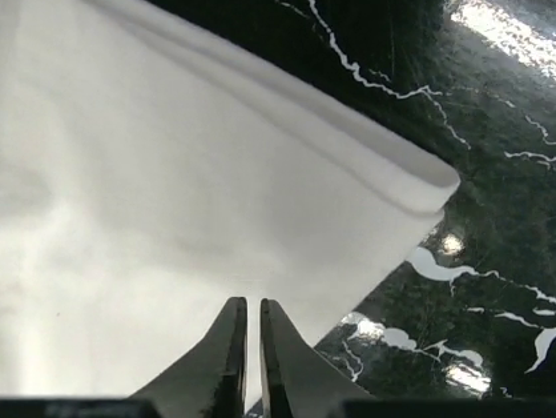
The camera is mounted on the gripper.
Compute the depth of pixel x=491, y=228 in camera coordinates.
Approx. 14.7 centimeters.
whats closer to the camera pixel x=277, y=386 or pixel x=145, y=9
Pixel x=277, y=386.
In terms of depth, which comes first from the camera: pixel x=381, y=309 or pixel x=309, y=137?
Pixel x=309, y=137.
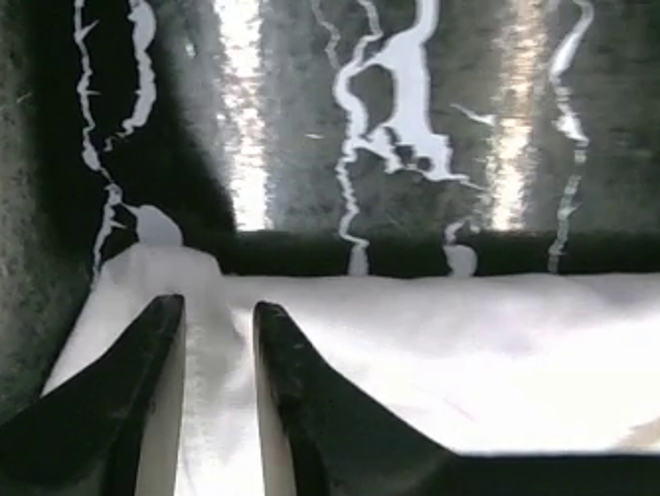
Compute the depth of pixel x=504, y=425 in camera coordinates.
Approx. 18.9 centimeters.
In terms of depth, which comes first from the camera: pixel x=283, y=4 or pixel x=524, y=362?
Pixel x=283, y=4.
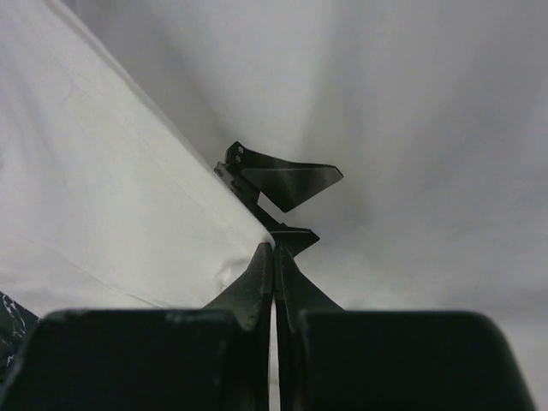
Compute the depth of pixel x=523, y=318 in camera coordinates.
Approx. 13.4 centimeters.
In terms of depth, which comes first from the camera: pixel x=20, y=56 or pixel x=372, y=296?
Pixel x=372, y=296.
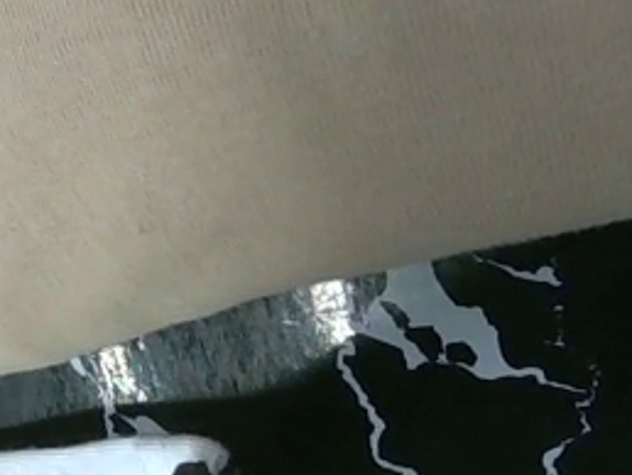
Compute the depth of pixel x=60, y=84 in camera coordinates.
Approx. 10.6 centimeters.
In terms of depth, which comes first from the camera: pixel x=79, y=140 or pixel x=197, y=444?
Pixel x=79, y=140.
